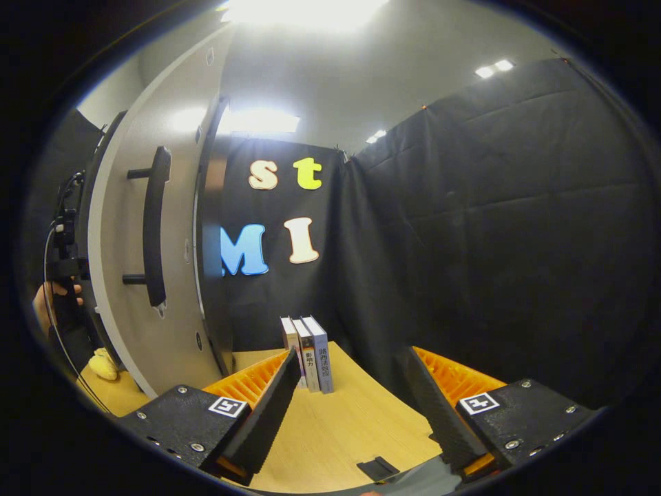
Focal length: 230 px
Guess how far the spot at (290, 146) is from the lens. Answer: around 50.9 in
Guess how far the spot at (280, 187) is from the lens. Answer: around 47.5 in
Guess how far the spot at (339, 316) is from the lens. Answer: around 45.9 in
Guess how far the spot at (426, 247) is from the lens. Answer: around 31.1 in
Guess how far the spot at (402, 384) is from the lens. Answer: around 31.8 in
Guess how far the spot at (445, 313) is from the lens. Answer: around 27.1 in
